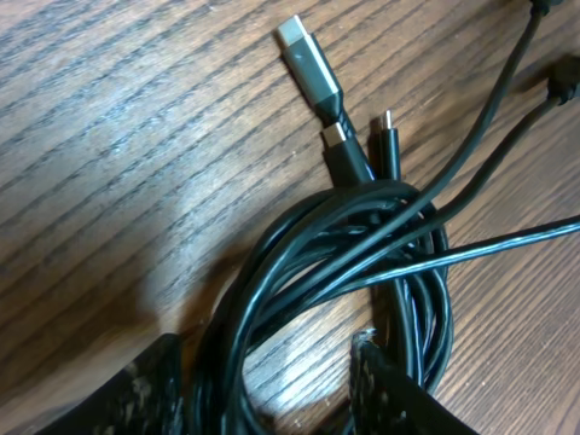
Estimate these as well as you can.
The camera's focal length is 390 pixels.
Operator: To aim at the smaller plug @ column 573, row 73, where should the TCP go, across and up or down? In cm, please.
Robot: right 13.9 cm / up 5.4 cm
Operator: How far is the smaller plug @ column 573, row 73 in front of your fingers, counting only the direction they point? In cm, please.
Robot: 11.9 cm
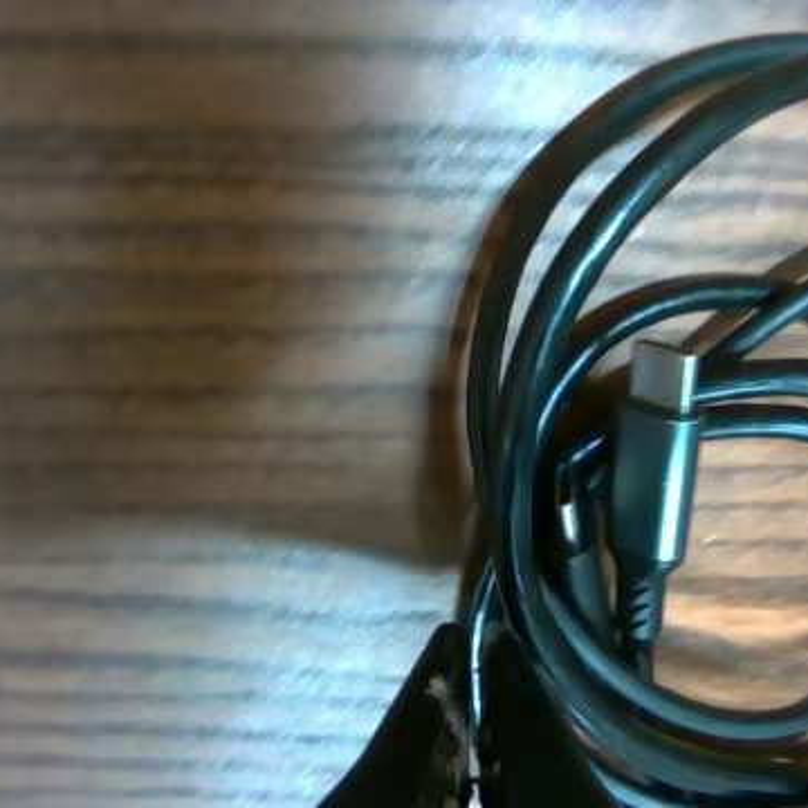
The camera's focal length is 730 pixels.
Operator: To aim at the small plug @ column 658, row 429, where should the TCP go, across and up or down? In cm, please.
Robot: right 2.3 cm / up 2.9 cm
Operator: How far is the small plug @ column 658, row 429 in front of your fingers, counting only the direction they point? In cm, please.
Robot: 1.1 cm
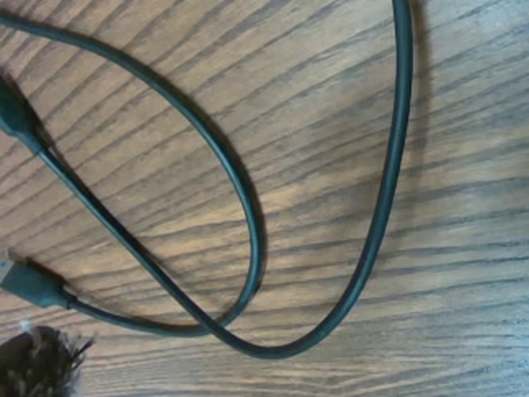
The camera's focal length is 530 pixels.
Operator: How far is the small plug @ column 23, row 278 in front of your fingers, counting only the direction they point? In cm, please.
Robot: 12.4 cm
